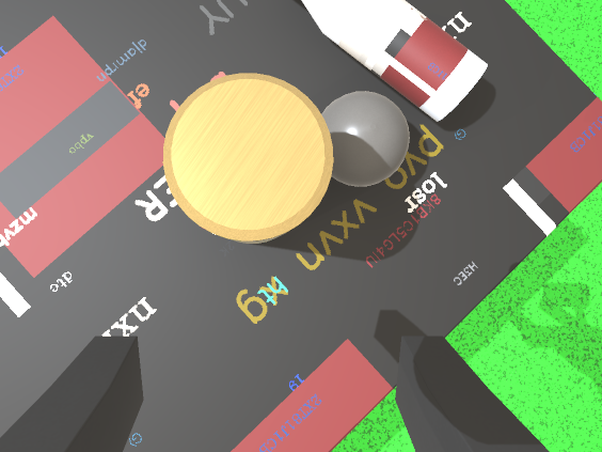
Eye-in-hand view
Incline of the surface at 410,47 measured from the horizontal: 23 degrees
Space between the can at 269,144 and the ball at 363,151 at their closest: 1.1 cm
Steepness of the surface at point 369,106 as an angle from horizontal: 27 degrees
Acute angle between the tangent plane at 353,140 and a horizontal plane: 25 degrees
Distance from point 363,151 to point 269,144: 8.8 cm
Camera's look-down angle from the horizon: 84 degrees
